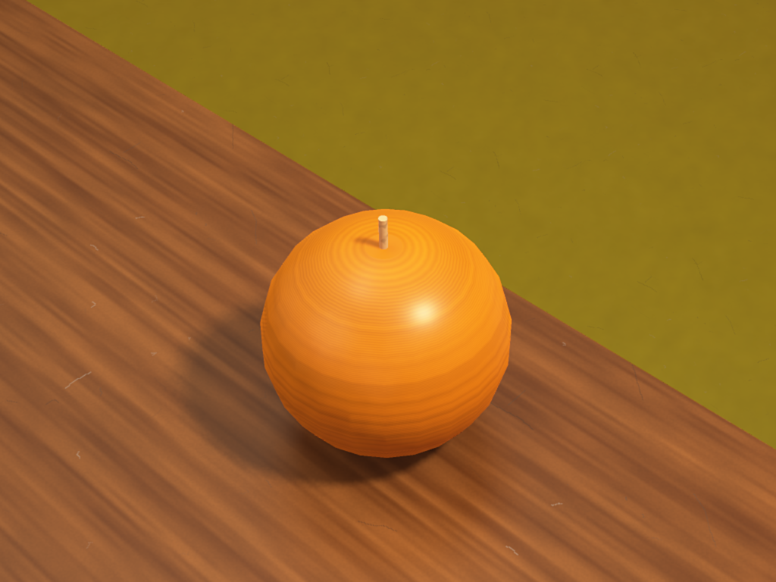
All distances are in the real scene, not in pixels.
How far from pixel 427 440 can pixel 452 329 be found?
3.5 cm

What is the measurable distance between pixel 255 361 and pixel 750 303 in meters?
1.275

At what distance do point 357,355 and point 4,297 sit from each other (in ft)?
0.520

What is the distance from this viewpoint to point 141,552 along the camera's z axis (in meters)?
0.381

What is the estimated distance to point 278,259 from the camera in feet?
1.542

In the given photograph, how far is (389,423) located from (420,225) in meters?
0.057

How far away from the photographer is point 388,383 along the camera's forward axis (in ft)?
1.185

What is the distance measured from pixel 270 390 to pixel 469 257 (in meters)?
0.086

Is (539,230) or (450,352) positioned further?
(539,230)

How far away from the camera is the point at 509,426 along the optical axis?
16.25 inches

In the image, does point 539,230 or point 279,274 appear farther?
point 539,230

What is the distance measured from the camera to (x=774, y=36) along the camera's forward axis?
6.670ft

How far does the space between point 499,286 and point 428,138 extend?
4.902ft

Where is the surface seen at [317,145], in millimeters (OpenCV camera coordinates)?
(-98, -202, 1859)

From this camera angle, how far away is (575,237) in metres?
1.709

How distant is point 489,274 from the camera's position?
0.381 meters

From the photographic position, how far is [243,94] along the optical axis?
1950 mm

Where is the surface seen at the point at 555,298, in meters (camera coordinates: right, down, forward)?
(0.203, 0.009, 1.629)

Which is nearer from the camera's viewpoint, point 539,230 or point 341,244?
point 341,244

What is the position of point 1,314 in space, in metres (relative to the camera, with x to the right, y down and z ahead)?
(-0.130, 0.008, 0.453)

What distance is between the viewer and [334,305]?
1.193ft
